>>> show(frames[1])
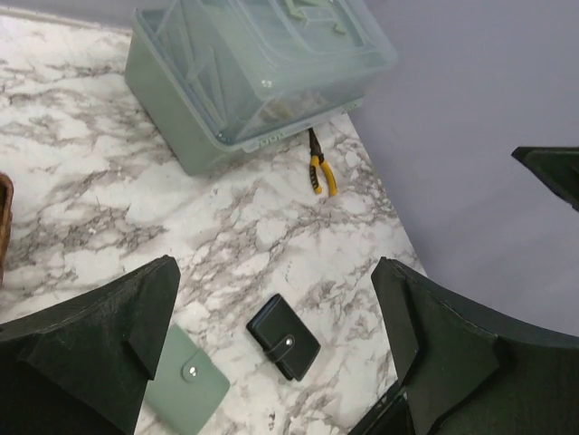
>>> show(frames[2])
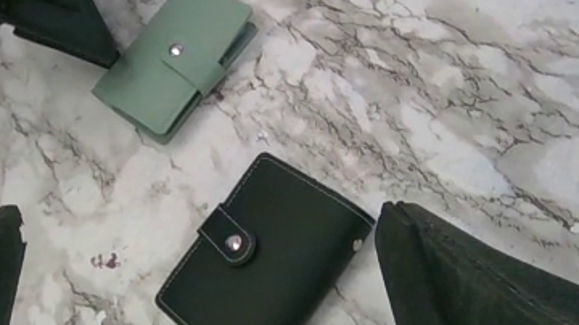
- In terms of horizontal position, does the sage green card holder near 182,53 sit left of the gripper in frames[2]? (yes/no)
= Yes
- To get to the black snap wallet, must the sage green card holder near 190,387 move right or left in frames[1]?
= right
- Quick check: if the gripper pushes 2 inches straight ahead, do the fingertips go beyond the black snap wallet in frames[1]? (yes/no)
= No
